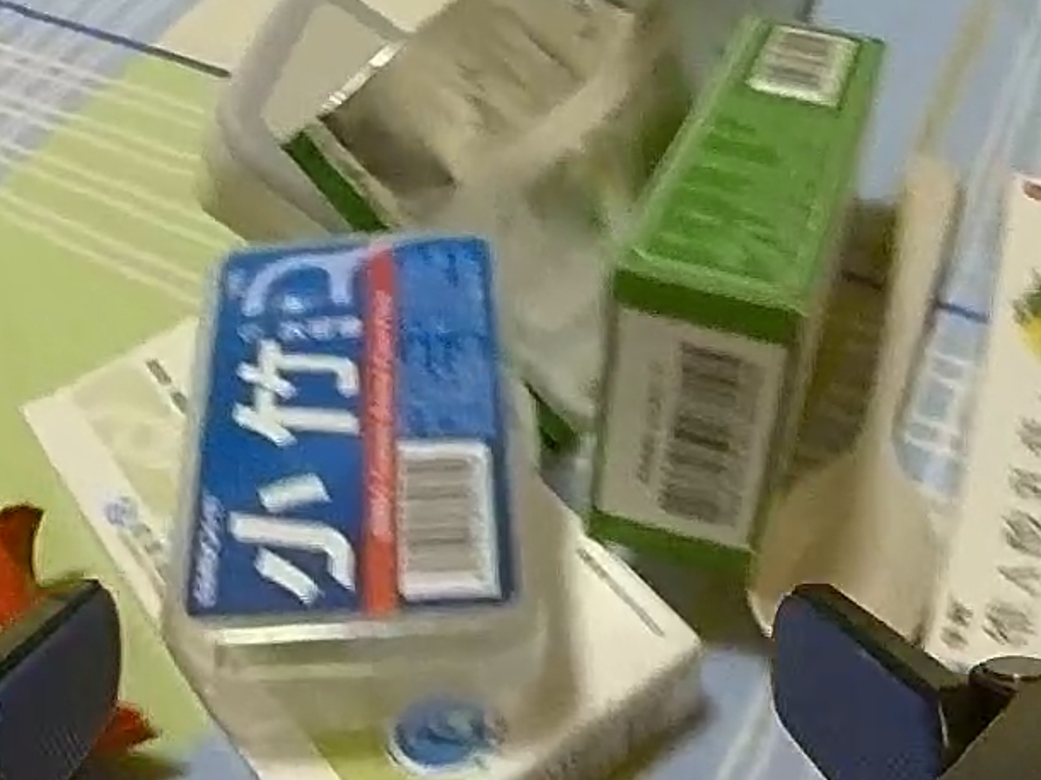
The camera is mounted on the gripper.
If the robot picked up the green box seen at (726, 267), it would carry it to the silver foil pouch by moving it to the left in the frame.
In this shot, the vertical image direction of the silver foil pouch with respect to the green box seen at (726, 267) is up.
